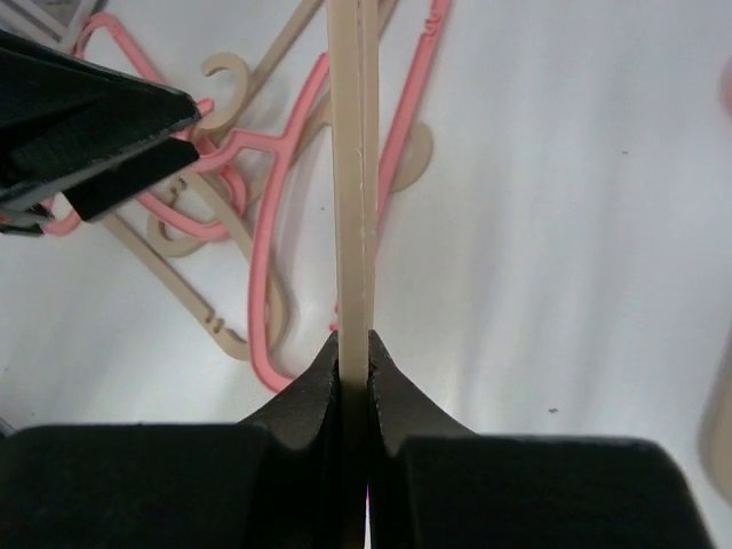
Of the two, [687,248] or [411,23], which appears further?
[411,23]

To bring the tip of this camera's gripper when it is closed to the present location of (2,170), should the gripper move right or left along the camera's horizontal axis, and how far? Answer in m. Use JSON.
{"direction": "left", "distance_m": 0.124}

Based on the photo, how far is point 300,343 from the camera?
1.259 feet

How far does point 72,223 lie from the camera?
51.3 cm

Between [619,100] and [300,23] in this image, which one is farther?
[300,23]

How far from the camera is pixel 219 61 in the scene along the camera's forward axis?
44.4 centimetres

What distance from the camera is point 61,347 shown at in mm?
481

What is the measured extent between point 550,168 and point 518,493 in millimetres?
356

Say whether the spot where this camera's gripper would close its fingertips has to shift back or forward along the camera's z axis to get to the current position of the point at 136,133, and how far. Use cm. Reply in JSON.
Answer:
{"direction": "forward", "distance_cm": 2.9}

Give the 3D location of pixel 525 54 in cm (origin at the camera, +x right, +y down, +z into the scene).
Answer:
(13.5, -18.9, 37.5)

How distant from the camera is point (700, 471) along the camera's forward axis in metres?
0.272

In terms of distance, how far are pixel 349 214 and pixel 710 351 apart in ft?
0.981

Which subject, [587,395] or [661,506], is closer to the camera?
[661,506]

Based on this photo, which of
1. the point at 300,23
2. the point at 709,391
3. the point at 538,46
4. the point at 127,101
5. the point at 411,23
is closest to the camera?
the point at 127,101

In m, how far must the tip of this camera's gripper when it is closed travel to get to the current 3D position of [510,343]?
0.211

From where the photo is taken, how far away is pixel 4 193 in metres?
0.153

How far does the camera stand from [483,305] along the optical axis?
13.39 inches

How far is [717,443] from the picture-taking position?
271 mm

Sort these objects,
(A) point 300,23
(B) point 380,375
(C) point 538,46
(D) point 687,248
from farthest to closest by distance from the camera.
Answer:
(A) point 300,23 → (C) point 538,46 → (D) point 687,248 → (B) point 380,375

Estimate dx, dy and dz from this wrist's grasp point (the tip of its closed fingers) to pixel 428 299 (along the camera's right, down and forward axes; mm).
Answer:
(53, -4, 206)

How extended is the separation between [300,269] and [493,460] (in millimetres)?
375

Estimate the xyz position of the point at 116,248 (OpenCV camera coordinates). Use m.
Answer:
(-0.272, -0.032, 0.484)

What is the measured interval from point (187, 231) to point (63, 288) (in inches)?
7.14

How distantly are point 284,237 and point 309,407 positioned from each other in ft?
1.120

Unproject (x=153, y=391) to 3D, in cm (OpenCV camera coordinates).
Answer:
(-20.2, 10.8, 42.5)

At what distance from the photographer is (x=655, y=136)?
32.5 centimetres

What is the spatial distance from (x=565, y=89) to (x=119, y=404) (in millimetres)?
493
